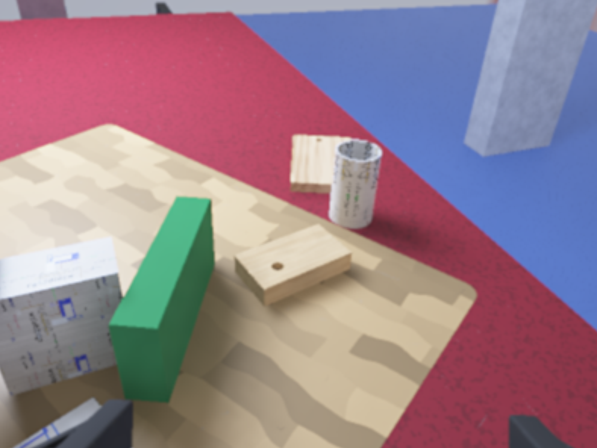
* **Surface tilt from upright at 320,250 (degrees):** 90
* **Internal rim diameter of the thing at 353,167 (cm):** 5
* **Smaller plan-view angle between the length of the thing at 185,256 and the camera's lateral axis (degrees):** 86
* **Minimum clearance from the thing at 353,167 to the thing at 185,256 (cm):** 15
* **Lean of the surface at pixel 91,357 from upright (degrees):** 0
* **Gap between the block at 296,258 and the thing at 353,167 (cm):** 4
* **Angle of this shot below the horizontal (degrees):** 36
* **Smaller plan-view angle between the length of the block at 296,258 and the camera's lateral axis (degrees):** 34
